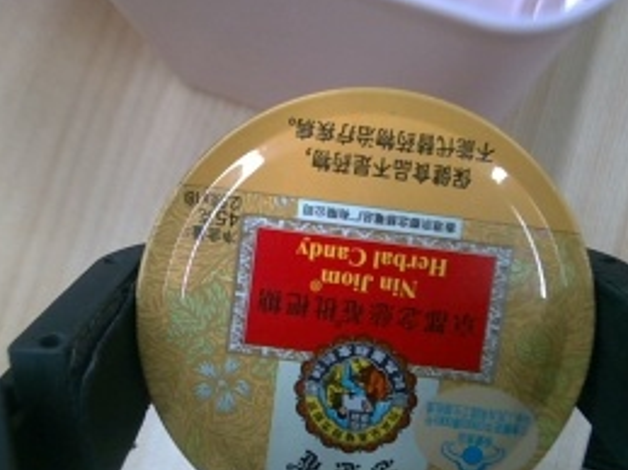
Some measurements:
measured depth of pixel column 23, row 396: 0.06 m
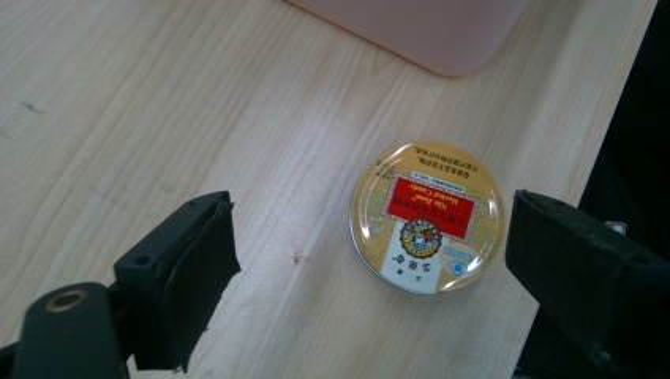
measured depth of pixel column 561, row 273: 0.08 m
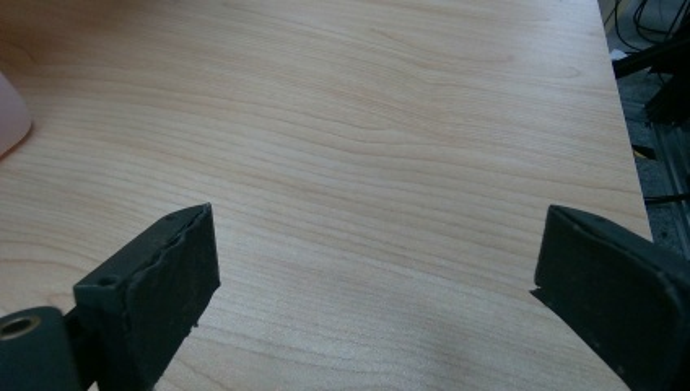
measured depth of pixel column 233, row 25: 0.25 m
